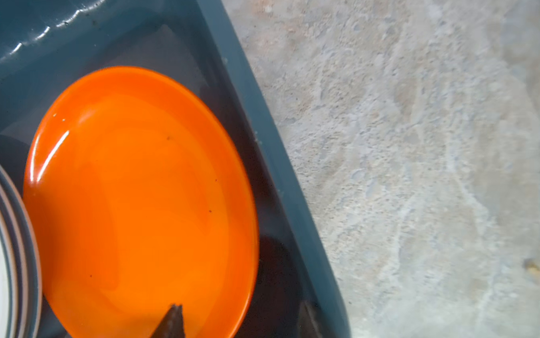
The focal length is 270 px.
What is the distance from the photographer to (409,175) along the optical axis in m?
0.164

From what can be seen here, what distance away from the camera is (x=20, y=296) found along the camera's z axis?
0.133 m

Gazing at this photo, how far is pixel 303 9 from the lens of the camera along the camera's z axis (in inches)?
6.40

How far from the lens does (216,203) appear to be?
0.126 meters

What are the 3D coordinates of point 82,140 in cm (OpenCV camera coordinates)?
(-10.7, -1.5, 14.2)

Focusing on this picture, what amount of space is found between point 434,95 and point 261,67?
0.325 ft

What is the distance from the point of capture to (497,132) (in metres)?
0.163

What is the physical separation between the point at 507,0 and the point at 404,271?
15.0cm

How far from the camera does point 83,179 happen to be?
0.145 m

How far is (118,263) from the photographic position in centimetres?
14.5

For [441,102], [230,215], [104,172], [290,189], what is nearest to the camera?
[290,189]

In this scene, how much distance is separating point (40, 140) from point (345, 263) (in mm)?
191

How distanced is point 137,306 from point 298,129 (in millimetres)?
132

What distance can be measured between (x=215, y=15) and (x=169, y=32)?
3.44 inches

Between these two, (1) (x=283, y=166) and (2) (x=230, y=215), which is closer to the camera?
(1) (x=283, y=166)

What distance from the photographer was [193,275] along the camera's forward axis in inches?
5.28

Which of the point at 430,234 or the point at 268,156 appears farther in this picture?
the point at 430,234

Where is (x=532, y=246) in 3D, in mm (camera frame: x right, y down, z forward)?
(143, 40, 165)

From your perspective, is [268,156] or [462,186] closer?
[268,156]

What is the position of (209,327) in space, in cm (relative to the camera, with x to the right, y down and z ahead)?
(-2.9, 7.0, 12.5)

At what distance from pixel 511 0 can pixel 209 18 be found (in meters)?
0.172

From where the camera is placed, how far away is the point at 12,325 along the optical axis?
0.132 metres

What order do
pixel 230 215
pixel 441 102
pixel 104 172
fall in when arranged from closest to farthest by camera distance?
pixel 230 215, pixel 104 172, pixel 441 102
